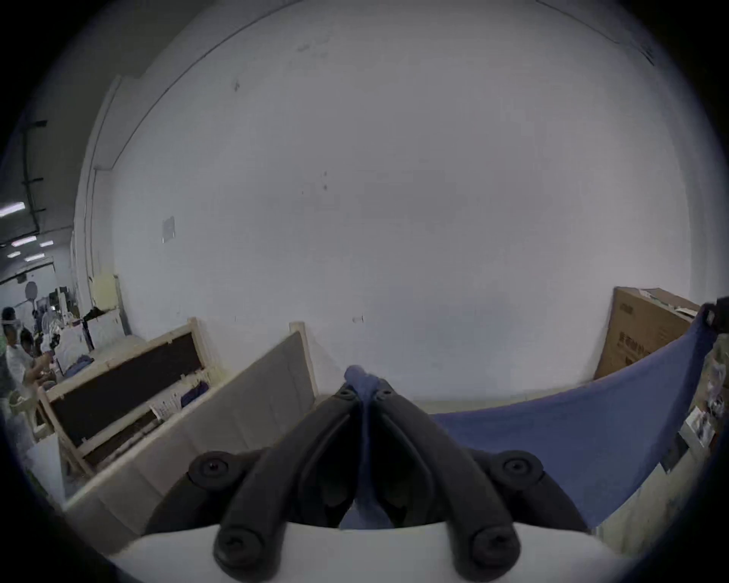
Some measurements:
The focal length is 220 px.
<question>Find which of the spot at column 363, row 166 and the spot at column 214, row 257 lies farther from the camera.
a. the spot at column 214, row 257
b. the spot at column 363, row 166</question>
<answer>a</answer>
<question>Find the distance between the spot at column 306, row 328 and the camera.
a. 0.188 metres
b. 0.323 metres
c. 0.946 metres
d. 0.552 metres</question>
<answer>c</answer>
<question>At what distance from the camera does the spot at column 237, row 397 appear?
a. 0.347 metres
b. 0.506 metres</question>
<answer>b</answer>
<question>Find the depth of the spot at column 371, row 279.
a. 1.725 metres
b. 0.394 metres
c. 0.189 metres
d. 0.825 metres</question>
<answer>d</answer>
